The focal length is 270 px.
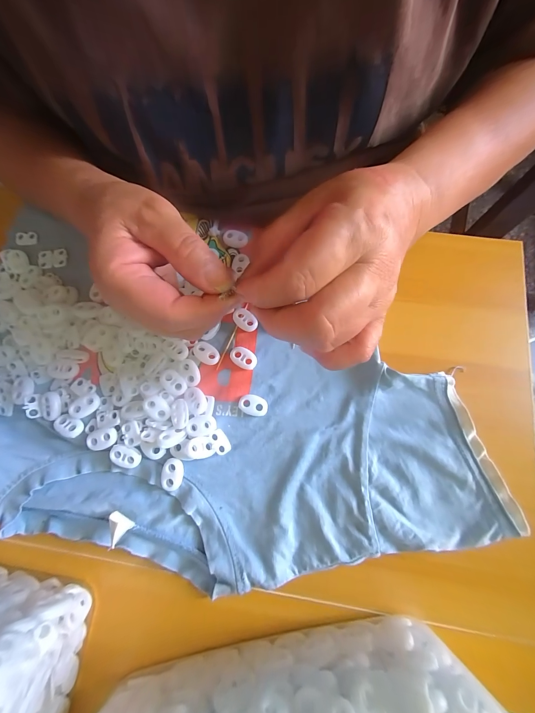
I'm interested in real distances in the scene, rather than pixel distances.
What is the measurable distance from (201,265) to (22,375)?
7.40 inches

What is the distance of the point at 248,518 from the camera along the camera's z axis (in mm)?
193

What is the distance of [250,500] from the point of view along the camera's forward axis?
19.5 cm

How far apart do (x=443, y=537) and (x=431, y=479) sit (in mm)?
36

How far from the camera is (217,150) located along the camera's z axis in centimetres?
18.6

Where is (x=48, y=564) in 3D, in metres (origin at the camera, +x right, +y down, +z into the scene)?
(-0.157, 0.149, 0.193)

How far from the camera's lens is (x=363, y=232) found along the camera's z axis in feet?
0.377

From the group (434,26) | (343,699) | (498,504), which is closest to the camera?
(343,699)

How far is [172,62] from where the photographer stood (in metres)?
0.147

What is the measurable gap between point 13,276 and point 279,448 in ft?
0.907

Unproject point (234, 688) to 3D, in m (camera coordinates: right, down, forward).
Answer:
(-0.017, 0.172, 0.139)

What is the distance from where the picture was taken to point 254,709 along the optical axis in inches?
5.00

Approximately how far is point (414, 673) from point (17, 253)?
402 millimetres

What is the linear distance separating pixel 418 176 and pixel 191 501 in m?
0.254

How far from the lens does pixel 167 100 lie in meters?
0.160

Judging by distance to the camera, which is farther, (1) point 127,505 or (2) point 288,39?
(1) point 127,505

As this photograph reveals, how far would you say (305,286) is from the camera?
11.6 cm

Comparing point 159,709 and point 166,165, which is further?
point 166,165

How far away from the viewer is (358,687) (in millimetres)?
129

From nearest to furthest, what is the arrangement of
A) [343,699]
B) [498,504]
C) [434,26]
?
1. [343,699]
2. [434,26]
3. [498,504]

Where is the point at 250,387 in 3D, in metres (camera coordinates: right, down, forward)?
(-0.014, 0.024, 0.214)

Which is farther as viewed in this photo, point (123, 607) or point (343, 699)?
point (123, 607)

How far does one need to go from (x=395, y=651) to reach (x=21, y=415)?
0.298 metres
